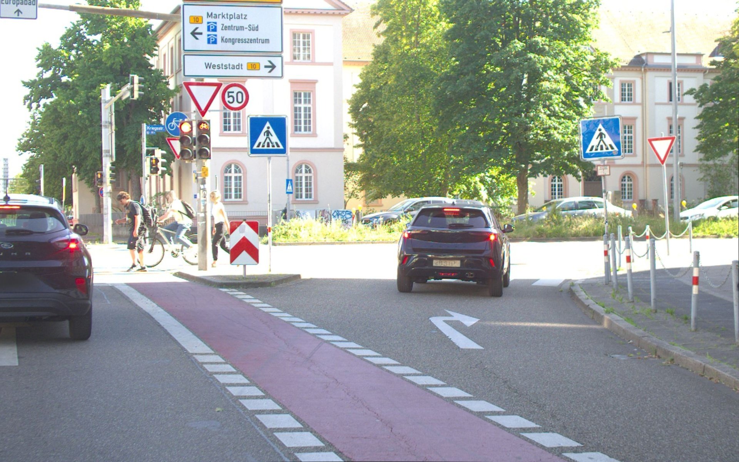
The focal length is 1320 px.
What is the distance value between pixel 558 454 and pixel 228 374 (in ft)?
13.6

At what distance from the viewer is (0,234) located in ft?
43.9

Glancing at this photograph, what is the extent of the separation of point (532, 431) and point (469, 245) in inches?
476

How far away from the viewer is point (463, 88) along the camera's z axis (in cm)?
6793

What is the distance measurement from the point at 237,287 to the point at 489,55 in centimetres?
4808

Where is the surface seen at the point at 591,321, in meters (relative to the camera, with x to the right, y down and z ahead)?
(3.10, 1.30, 18.23)

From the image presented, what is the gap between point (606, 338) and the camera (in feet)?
52.2

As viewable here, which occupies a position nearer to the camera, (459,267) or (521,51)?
(459,267)

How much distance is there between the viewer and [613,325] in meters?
17.6

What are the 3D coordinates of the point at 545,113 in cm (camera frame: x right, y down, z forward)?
(903, -567, 6686)

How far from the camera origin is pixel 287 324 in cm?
1614

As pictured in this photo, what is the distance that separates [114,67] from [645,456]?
67.8 meters

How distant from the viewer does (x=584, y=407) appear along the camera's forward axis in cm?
1015

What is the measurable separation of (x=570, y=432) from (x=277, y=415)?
2078 mm

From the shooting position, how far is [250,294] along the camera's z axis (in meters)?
20.5

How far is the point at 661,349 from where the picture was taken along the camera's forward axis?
14282mm

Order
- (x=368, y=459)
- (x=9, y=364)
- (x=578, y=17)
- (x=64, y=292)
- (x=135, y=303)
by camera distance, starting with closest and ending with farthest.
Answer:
(x=368, y=459) → (x=9, y=364) → (x=64, y=292) → (x=135, y=303) → (x=578, y=17)

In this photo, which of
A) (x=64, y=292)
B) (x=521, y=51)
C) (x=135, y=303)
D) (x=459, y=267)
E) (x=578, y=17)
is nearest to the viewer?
(x=64, y=292)

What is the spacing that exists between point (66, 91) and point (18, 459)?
233 feet

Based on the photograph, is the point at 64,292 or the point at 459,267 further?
the point at 459,267

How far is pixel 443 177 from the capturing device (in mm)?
75189

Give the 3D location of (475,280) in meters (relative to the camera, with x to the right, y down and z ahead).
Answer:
(1.80, 0.90, 21.82)

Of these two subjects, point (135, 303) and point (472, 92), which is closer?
point (135, 303)
